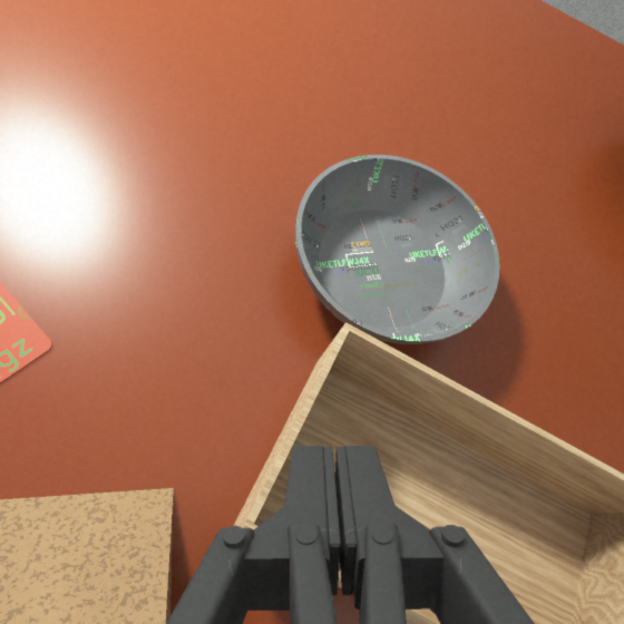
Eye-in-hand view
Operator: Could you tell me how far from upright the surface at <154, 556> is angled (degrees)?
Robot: 47°
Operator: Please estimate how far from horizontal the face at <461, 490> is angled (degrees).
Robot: 0°
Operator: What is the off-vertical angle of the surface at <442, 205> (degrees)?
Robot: 28°
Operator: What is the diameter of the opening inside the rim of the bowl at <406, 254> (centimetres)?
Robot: 9.4 centimeters
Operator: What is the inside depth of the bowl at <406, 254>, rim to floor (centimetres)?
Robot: 2.4 centimeters
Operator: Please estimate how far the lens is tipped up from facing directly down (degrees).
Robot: 27°
